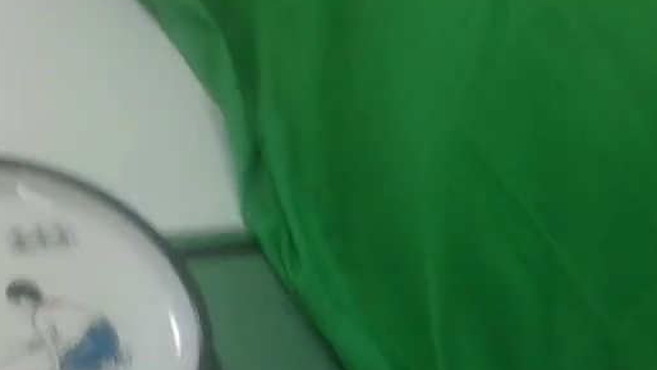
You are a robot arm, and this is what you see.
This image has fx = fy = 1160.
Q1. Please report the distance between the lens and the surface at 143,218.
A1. roughly 71.2 centimetres

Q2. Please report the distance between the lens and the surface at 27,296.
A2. roughly 62.6 centimetres

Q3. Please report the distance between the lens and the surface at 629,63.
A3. roughly 58.3 centimetres

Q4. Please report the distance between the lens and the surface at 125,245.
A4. roughly 67.2 centimetres

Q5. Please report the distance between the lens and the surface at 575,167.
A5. roughly 61.2 centimetres

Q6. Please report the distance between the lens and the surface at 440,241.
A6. roughly 67.9 centimetres

